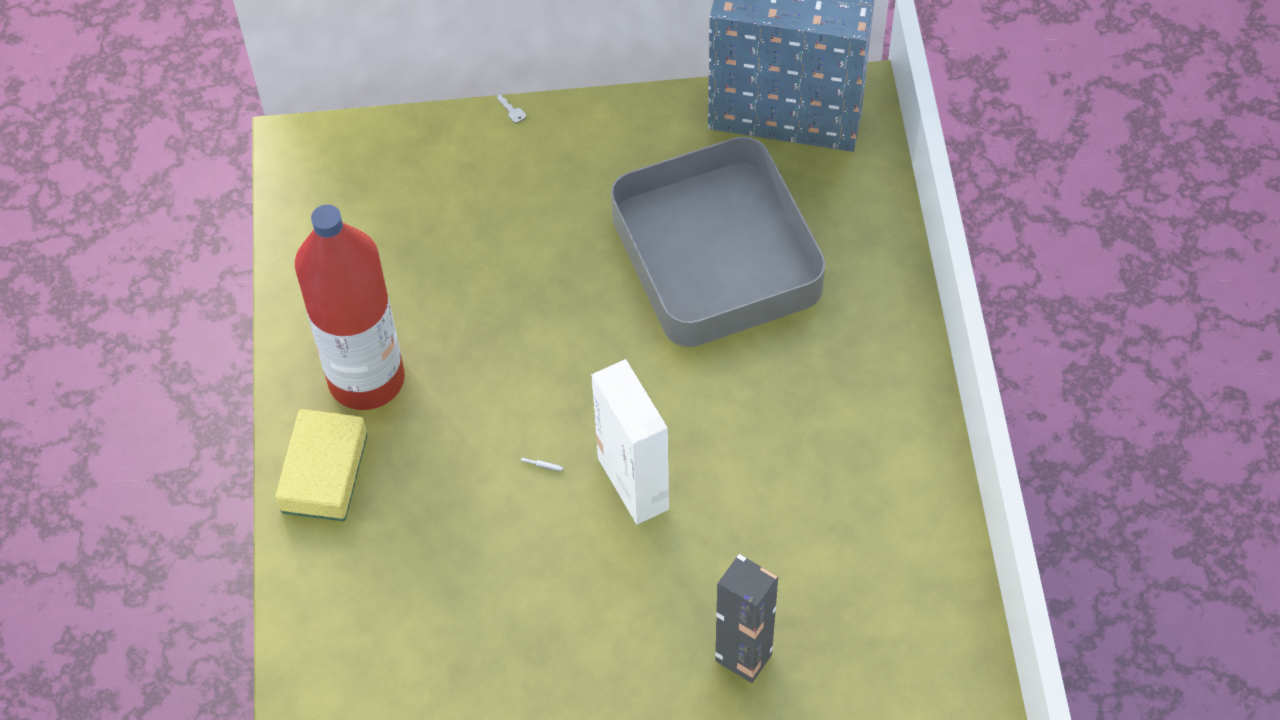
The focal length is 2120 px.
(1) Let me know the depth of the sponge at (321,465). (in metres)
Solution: 2.29 m
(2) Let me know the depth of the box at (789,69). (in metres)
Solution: 2.44 m
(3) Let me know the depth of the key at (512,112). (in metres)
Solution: 2.59 m
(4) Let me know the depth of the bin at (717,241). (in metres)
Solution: 2.48 m
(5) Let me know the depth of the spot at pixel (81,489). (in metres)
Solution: 3.21 m
